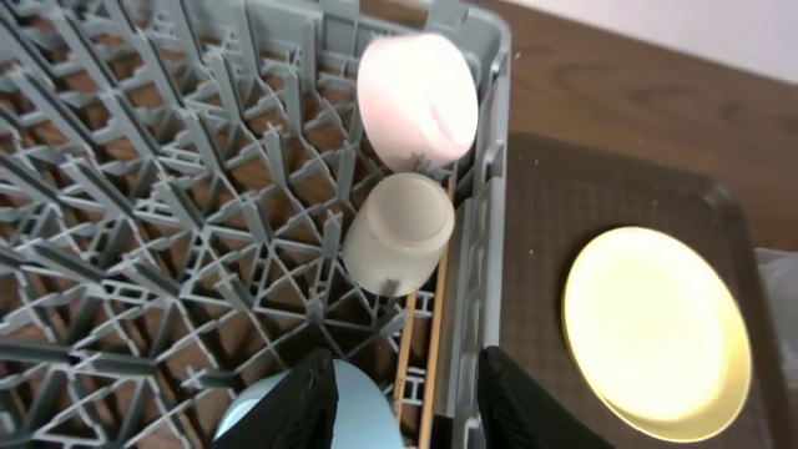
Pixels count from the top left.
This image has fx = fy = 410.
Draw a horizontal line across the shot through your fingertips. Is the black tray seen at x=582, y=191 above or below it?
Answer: Above
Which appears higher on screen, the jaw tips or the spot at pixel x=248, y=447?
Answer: The jaw tips
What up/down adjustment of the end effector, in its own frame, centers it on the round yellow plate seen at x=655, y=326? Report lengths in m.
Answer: 0.178 down
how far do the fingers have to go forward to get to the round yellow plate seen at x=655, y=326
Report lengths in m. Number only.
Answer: 0.225
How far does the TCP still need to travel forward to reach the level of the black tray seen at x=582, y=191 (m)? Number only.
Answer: 0.323
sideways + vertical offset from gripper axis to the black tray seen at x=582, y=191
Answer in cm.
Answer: 18.8 to the right / 8.1 down
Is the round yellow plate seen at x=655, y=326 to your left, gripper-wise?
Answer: Nope
